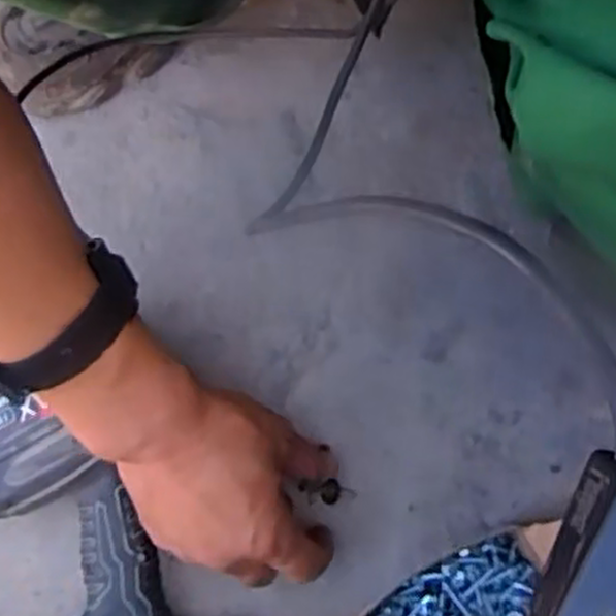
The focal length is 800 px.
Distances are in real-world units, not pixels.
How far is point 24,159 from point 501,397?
13.20 inches

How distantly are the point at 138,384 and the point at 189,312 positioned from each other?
0.553ft

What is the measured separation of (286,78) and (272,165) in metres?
0.067

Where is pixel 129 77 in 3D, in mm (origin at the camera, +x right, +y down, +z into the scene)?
(-128, -166, 558)

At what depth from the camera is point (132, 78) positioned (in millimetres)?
559

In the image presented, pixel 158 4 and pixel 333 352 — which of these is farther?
pixel 333 352

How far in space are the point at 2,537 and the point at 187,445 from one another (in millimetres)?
179

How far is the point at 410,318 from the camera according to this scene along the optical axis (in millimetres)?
533

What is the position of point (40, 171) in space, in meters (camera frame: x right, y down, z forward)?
(-0.110, -0.057, 0.324)

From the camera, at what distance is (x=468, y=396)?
1.716ft

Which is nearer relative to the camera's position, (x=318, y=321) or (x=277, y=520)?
(x=277, y=520)

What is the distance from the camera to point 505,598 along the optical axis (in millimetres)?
468

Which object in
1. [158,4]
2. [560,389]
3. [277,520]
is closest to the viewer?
[277,520]

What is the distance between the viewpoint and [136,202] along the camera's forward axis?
0.548 metres

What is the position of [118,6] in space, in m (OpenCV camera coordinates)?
(-0.110, -0.176, 0.448)

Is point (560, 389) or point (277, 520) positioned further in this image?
point (560, 389)

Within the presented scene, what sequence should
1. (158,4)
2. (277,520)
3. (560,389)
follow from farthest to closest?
(560,389) → (158,4) → (277,520)

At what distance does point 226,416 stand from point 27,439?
0.384 feet

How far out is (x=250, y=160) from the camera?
55.3 cm

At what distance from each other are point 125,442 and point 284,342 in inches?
6.46

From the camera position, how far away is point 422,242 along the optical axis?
0.542 meters

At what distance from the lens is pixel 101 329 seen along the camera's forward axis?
351 millimetres

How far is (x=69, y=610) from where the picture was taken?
1.633ft
